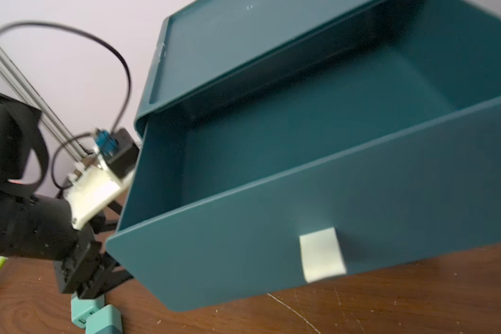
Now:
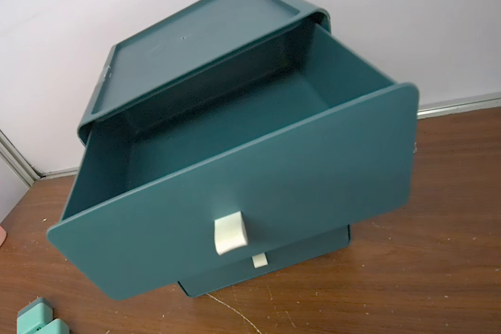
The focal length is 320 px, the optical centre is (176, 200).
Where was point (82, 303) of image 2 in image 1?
[132, 290]
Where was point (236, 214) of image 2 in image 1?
[329, 232]
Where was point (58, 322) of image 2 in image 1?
[110, 308]
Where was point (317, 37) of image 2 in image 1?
[434, 0]
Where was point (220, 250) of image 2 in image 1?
[310, 283]
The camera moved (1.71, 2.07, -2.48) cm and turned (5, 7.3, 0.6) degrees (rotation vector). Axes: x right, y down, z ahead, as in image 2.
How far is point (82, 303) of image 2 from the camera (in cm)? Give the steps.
Match in image 1: (132, 290)
Lens distortion: small, but non-square pixels can throw off triangulation
Estimated depth ≈ 45.1 cm
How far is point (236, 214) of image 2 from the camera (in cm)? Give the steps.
Match in image 1: (329, 232)
Lens distortion: small
Without the rotation = (329, 232) rotated by (-5, -7.3, -0.6) degrees = (283, 257)
Disparity in x = 283 - 236 = 47 px
Pixels from centre = 283 - 176 = 107 px
Depth = (focal length × move right - pixels from centre × move ahead) / disparity = (320 × 1.71 - 107 × (-2.48)) / 47 = (547.2 - (-265.36)) / 47 = 812.56 / 47 = 17.3 cm
